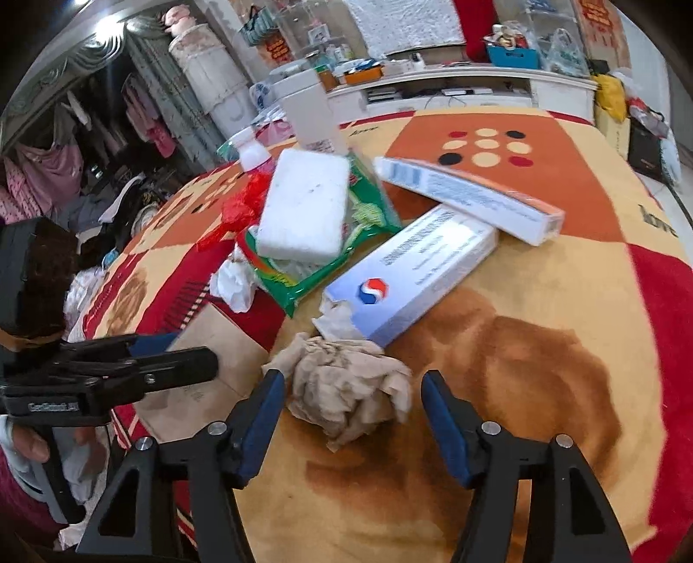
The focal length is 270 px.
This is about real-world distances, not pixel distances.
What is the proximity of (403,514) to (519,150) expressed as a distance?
34.8 centimetres

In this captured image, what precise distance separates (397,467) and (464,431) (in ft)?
0.17

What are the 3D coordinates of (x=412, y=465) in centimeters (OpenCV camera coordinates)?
(3.0, 7.4, 10.8)

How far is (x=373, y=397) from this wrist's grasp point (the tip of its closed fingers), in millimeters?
19

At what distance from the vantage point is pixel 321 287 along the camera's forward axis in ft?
0.63

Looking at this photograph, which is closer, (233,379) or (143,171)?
(233,379)

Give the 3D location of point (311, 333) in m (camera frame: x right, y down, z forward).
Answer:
(-0.025, 0.017, 0.178)

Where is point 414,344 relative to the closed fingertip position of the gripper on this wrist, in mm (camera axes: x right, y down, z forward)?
(36, -16, 17)

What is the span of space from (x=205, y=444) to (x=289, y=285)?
0.13 m

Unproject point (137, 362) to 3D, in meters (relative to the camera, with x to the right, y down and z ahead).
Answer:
(-0.110, 0.028, 0.106)

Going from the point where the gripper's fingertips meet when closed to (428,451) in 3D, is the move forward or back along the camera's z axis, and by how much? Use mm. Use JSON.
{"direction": "back", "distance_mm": 20}

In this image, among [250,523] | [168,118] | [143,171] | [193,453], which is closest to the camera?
[193,453]

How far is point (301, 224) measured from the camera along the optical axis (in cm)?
17.2

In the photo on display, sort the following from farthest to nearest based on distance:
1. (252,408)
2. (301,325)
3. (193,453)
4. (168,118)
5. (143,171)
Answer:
(143,171), (168,118), (301,325), (252,408), (193,453)

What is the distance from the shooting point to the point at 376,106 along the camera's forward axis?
1378 mm

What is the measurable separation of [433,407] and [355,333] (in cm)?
6.2

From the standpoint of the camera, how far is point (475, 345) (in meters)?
0.13

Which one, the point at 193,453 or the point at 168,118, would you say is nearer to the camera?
the point at 193,453

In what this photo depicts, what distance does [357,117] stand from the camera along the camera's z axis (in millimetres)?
1488

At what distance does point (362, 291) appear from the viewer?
0.507ft

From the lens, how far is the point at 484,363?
0.12 metres

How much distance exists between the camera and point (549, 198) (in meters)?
0.17

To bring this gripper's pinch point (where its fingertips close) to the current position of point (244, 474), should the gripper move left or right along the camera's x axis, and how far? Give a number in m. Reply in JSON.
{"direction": "left", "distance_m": 0.032}

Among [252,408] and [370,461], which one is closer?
[252,408]

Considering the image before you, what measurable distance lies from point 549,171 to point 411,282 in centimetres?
20.4

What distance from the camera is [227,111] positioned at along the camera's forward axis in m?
1.67

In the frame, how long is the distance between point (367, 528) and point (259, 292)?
7.55 inches
